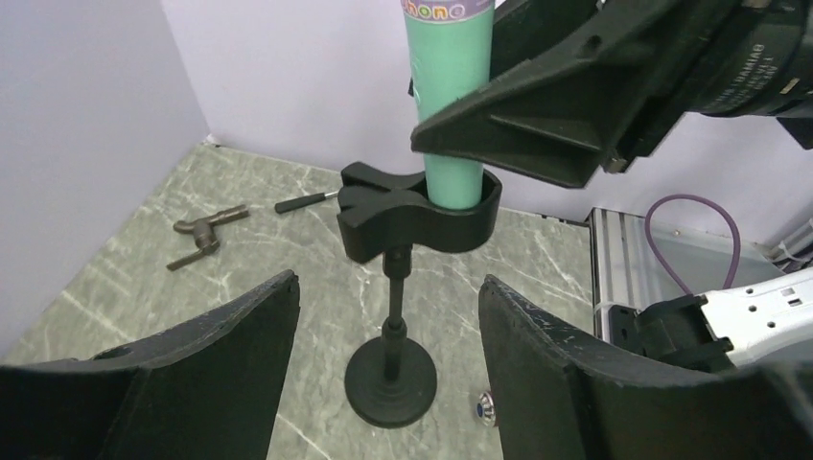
Best lateral move for the gripper to clear the green microphone @ 450,24: left.
Shifting the green microphone @ 450,24 onto where the stand @ 390,219 is means going, along the camera's axes, 2.5cm left, 6.8cm down and 8.8cm forward.
